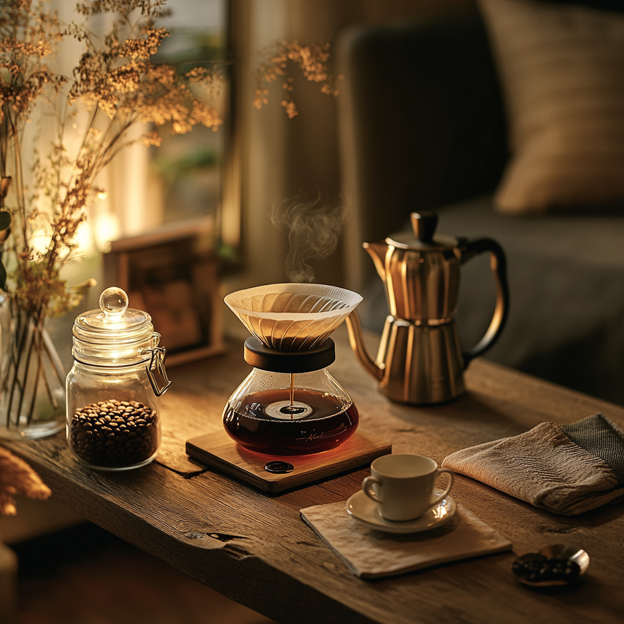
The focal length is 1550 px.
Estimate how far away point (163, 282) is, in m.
1.701
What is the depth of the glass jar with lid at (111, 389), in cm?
141.4
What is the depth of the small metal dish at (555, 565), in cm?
126.8
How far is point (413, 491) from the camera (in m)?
1.289
